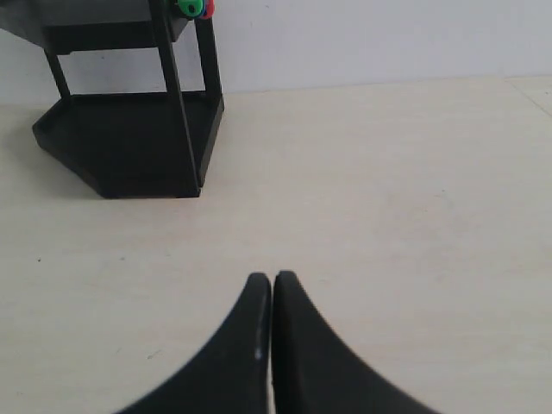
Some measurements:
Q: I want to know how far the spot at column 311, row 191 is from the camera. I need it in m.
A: It's 0.455 m away.
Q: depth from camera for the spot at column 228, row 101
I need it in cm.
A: The spot at column 228, row 101 sits about 65.9 cm away.
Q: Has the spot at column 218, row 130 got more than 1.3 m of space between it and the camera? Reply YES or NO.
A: NO
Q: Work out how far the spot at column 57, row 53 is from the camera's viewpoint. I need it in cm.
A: Looks like 36.5 cm.
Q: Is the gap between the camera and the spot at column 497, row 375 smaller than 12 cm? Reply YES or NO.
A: NO
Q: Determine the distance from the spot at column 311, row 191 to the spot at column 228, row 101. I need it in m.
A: The distance is about 0.271 m.
